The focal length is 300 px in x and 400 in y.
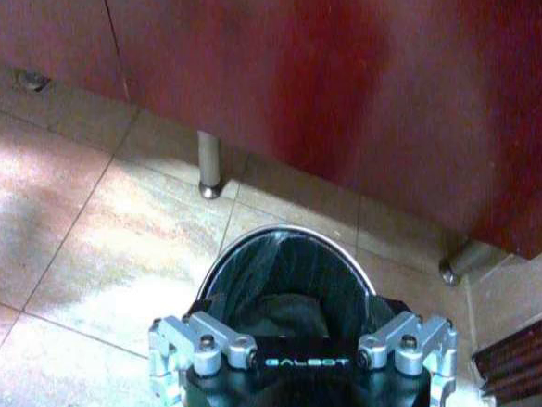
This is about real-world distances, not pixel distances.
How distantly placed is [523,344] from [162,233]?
73.6 centimetres

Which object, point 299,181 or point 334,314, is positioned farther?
point 299,181

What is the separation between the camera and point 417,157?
479 millimetres

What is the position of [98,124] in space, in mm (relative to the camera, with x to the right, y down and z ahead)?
(-446, -153, 791)

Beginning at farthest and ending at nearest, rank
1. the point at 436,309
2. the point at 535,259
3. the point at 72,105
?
the point at 72,105, the point at 436,309, the point at 535,259

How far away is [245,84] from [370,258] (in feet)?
1.486

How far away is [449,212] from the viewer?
1.757 ft

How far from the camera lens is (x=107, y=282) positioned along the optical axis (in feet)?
2.023

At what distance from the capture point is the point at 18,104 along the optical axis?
2.577 ft

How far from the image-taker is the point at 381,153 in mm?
490

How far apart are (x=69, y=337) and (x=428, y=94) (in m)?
0.678

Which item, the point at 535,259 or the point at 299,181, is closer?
the point at 535,259

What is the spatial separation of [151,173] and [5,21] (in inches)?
12.83

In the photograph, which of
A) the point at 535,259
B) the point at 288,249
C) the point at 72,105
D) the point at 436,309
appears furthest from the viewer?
the point at 72,105

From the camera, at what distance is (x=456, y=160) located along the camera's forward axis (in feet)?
1.530

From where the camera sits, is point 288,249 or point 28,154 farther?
point 28,154

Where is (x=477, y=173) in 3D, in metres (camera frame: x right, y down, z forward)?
(0.335, -0.036, 0.472)

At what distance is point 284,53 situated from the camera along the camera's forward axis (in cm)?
42.6

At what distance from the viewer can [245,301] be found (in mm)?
458

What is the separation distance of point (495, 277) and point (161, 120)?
0.863 meters

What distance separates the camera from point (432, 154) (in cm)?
46.9

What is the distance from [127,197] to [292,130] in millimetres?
429

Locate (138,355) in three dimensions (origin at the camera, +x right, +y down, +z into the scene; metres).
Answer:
(-0.245, 0.212, 0.564)
